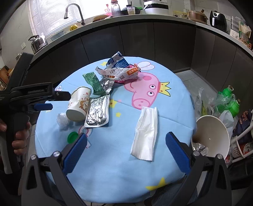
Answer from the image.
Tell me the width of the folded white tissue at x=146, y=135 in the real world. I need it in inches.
1.7 inches or so.

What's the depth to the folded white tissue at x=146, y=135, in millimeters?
I'd say 180 millimeters.

